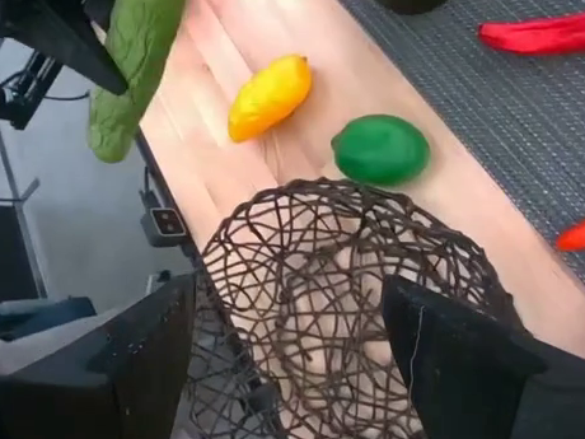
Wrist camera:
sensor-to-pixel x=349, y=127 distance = 0.39 m.
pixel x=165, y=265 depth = 1.67 m.
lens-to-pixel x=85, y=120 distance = 1.99 m.
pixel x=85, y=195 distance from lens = 1.98 m.
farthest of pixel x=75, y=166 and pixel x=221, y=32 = Pixel x=75, y=166.
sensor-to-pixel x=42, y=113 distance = 2.21 m.
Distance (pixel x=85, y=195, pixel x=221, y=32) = 1.72 m.
